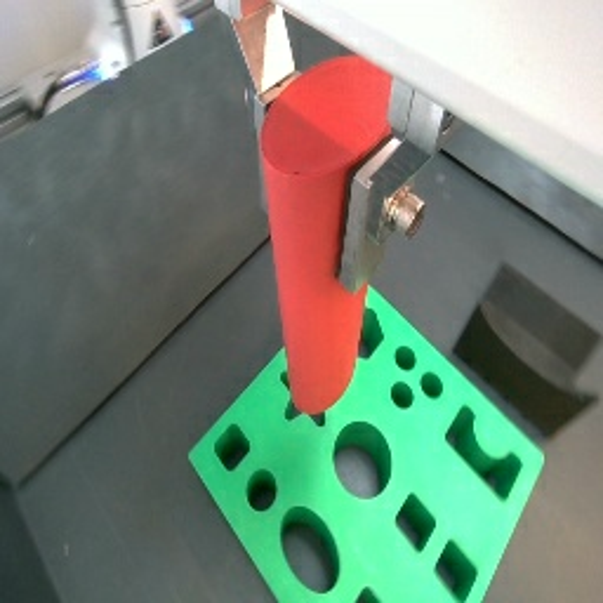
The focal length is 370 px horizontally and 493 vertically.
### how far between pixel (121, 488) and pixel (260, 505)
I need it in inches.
5.5 inches.

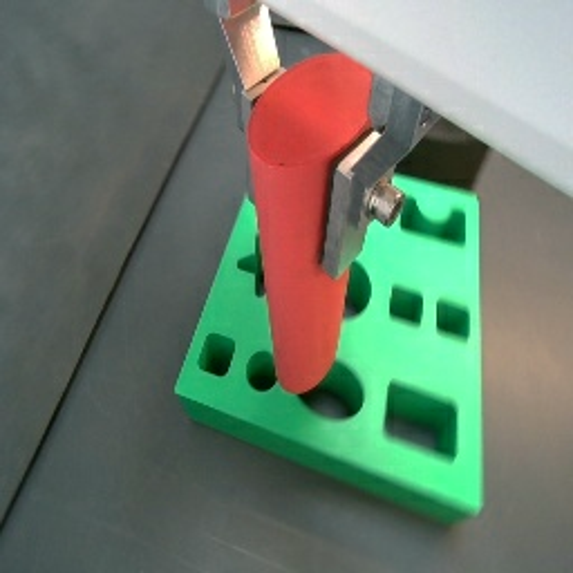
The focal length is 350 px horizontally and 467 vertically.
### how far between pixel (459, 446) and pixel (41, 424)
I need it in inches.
13.6 inches.

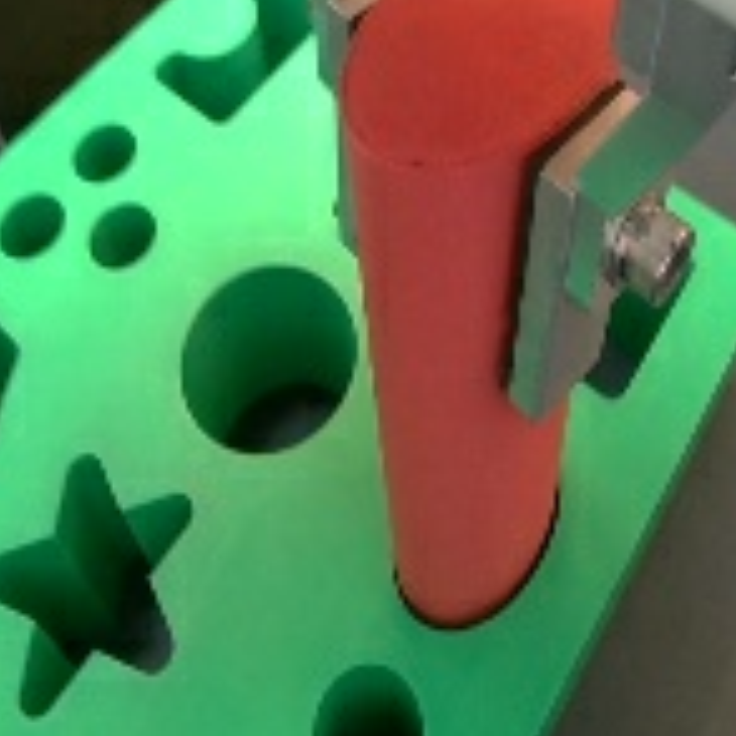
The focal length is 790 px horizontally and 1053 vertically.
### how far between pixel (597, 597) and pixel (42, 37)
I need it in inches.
10.9 inches.

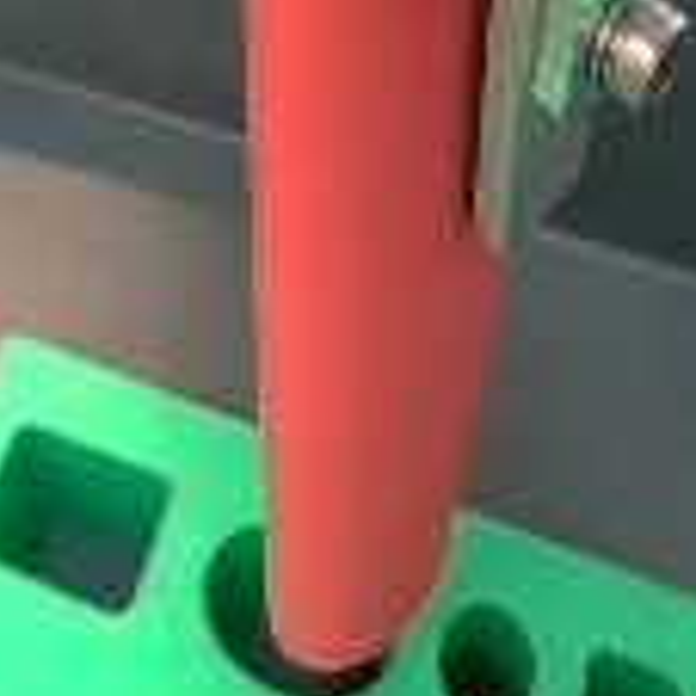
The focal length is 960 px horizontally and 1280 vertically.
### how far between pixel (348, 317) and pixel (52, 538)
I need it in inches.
8.6 inches.

